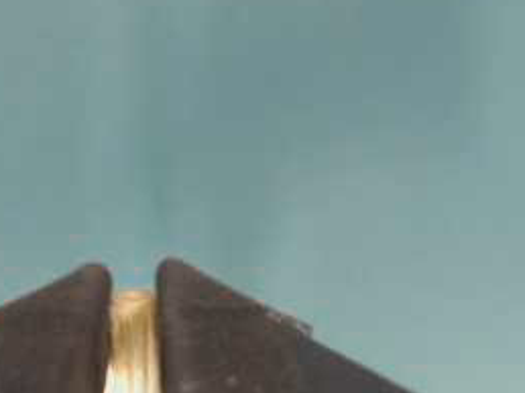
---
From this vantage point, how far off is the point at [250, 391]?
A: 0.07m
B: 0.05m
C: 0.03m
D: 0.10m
D
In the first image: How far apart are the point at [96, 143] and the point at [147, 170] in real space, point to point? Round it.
0.01m
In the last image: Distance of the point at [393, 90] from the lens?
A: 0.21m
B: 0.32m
A
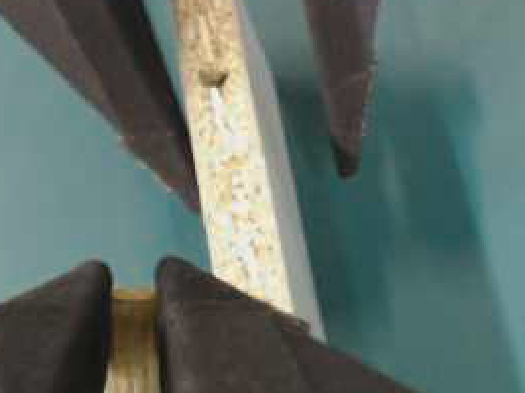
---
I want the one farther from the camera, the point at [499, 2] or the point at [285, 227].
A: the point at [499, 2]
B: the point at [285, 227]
A
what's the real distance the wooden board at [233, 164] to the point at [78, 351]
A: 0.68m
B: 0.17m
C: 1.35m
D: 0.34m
B
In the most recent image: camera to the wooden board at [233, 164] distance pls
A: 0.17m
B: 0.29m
B
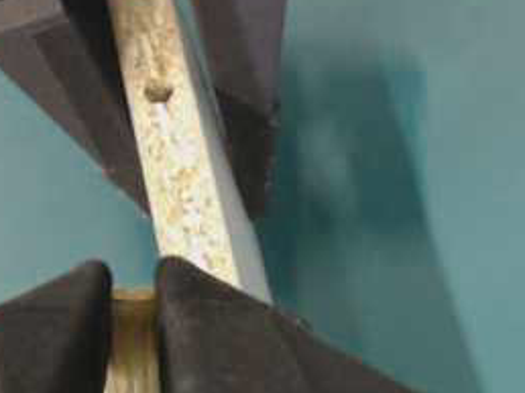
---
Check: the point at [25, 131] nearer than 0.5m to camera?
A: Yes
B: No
A
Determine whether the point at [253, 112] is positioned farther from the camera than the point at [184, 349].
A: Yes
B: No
A
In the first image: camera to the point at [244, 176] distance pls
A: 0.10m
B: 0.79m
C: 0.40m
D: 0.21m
D
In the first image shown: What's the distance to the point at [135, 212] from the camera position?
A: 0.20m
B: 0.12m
A
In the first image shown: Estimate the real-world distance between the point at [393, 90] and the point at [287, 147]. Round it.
0.02m
